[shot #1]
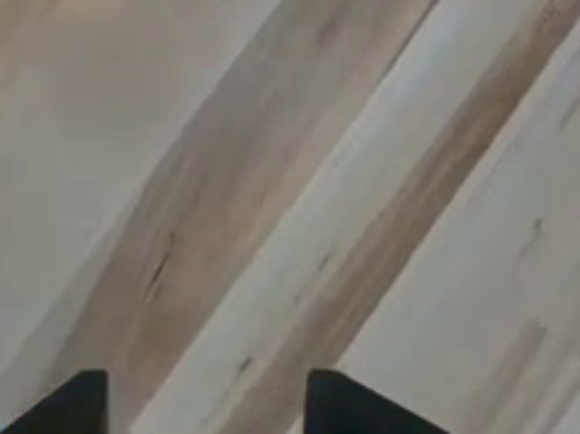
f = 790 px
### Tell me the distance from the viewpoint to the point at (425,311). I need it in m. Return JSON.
{"value_m": 0.284}

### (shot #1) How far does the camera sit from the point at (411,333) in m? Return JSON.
{"value_m": 0.282}

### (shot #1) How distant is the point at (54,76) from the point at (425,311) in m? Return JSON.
{"value_m": 0.150}

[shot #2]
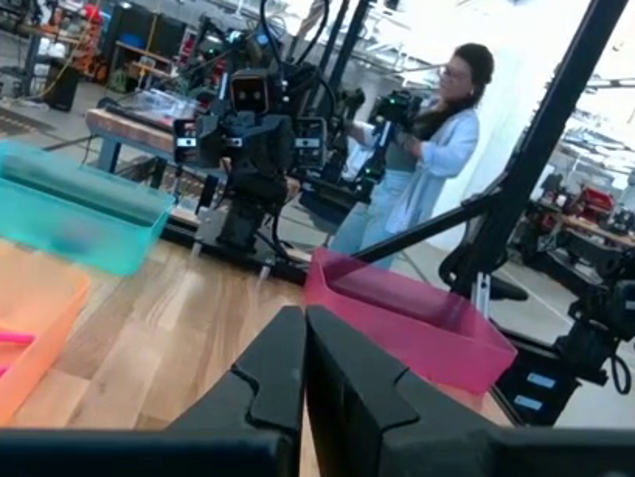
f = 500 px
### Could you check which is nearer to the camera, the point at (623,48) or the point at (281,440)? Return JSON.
{"value": "point at (281,440)"}

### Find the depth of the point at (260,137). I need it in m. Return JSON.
{"value_m": 0.576}

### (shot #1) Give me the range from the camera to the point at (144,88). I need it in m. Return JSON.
{"value_m": 0.260}

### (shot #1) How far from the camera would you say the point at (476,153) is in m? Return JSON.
{"value_m": 0.293}

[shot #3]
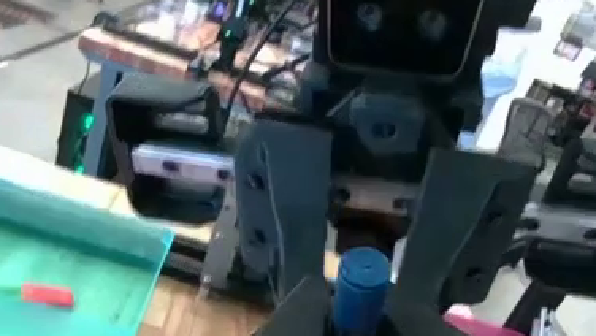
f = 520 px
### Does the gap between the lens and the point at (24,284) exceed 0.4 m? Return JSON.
{"value": true}

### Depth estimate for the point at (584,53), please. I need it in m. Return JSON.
{"value_m": 4.401}

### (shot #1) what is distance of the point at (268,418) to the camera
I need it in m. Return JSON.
{"value_m": 0.264}

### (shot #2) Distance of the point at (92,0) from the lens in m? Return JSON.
{"value_m": 3.961}

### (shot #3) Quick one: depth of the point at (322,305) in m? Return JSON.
{"value_m": 0.087}

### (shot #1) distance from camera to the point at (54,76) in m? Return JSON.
{"value_m": 0.252}

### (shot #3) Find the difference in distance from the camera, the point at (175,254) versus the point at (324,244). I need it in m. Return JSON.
{"value_m": 0.517}

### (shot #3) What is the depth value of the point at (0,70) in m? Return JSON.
{"value_m": 3.447}

